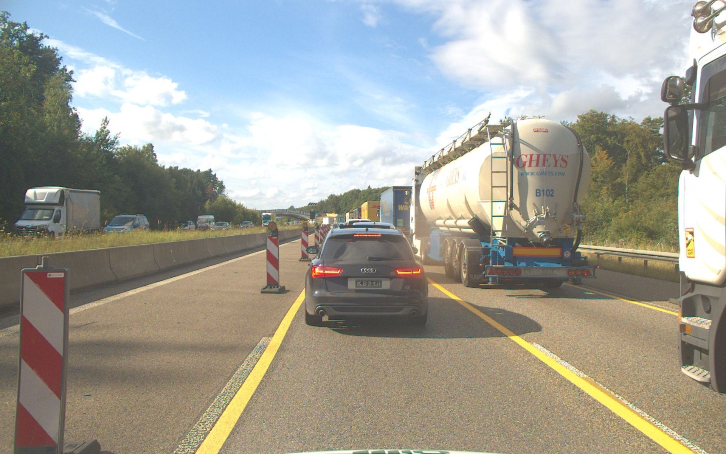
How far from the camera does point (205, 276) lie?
683 inches

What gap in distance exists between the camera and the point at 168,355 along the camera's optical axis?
7.02 metres

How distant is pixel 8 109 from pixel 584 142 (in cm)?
4921

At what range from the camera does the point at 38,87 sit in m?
50.0

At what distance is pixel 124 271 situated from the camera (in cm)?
1600

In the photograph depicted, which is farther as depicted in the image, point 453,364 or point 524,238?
point 524,238

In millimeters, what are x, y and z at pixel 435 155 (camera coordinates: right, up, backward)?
(2299, 2248, -21207)

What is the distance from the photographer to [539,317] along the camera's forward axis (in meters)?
10.3

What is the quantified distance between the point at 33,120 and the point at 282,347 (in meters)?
50.6

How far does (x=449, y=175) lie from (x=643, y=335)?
32.1ft

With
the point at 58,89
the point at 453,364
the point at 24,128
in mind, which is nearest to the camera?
the point at 453,364

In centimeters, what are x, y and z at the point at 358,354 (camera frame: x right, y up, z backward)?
(-15, -174, -848)

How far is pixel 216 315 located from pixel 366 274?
310 cm

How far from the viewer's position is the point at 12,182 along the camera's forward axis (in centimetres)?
5023

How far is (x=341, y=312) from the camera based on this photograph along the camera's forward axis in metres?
8.35

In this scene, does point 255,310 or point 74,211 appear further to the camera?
point 74,211

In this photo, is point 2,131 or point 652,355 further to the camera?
point 2,131

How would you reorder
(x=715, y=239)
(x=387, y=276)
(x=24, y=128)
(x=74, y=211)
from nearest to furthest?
1. (x=715, y=239)
2. (x=387, y=276)
3. (x=74, y=211)
4. (x=24, y=128)

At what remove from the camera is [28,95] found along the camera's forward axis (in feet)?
165

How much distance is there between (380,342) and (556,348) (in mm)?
2224

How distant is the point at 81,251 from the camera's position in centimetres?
1437

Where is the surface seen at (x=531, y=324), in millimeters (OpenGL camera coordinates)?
(2532, -1504, -9497)

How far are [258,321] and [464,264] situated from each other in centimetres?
757
